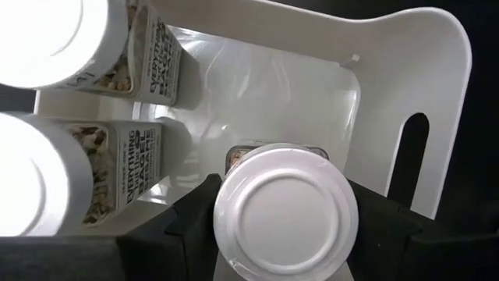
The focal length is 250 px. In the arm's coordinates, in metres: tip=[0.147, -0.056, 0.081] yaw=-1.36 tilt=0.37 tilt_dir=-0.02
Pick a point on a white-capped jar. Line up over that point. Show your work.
White-capped jar: at (284, 221)
Spot straight below the gripper: (275, 187)
Gap right in the image: about -0.003 m
Gap up in the image: about -0.003 m
Image right, in the arm's axes = (cos(yaw), sin(yaw)) = (cos(-1.36), sin(-1.36)) = (0.209, -0.978)
Image up, in the arm's axes = (-sin(yaw), cos(yaw)) = (0.978, 0.209)
Move = gap right * image right + gap up * image up = -0.003 * (0.209, -0.978) + (-0.003) * (0.978, 0.209) = (-0.004, 0.002) m
Target = tip + move = (0.147, -0.056) + (-0.004, 0.002) = (0.143, -0.054) m
Length of the move = sqrt((-0.004)^2 + 0.002^2) = 0.004 m
Lined up before the move (within 0.02 m)? 0.004 < 0.02, so yes
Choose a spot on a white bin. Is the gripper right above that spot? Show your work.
White bin: at (405, 93)
Spot straight below the gripper: (275, 187)
Gap right in the image: about 0.077 m
Gap up in the image: about 0.047 m
Image right, in the arm's axes = (cos(yaw), sin(yaw)) = (cos(-1.36), sin(-1.36)) = (0.209, -0.978)
Image up, in the arm's axes = (-sin(yaw), cos(yaw)) = (0.978, 0.209)
Move = gap right * image right + gap up * image up = 0.077 * (0.209, -0.978) + 0.047 * (0.978, 0.209) = (0.062, -0.065) m
Target = tip + move = (0.147, -0.056) + (0.062, -0.065) = (0.209, -0.121) m
Length of the move = sqrt(0.062^2 + (-0.065)^2) = 0.090 m
Lined up (within 0.02 m)? 0.090 >= 0.02, so no
